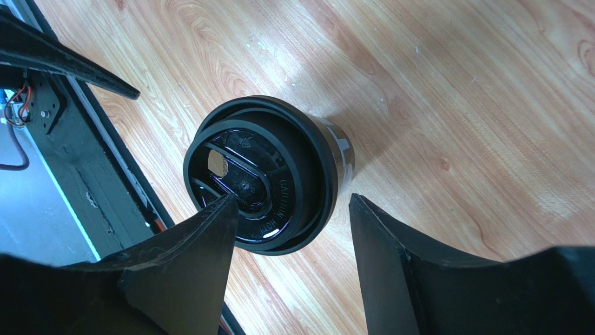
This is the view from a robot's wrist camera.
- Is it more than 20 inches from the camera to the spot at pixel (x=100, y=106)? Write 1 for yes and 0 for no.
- 0
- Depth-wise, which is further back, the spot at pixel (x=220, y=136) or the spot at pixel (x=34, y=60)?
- As for the spot at pixel (x=220, y=136) and the spot at pixel (x=34, y=60), the farther away is the spot at pixel (x=220, y=136).
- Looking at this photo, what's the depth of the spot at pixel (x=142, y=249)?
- The picture puts the spot at pixel (x=142, y=249) at a depth of 3.2 inches.
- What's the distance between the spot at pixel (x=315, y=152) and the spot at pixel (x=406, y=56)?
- The real-world distance between the spot at pixel (x=315, y=152) and the spot at pixel (x=406, y=56) is approximately 4.5 inches.
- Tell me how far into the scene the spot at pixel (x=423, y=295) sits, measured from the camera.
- The distance from the camera to the spot at pixel (x=423, y=295) is 2.5 inches.
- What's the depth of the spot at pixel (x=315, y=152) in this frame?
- Looking through the camera, the spot at pixel (x=315, y=152) is about 5.9 inches away.
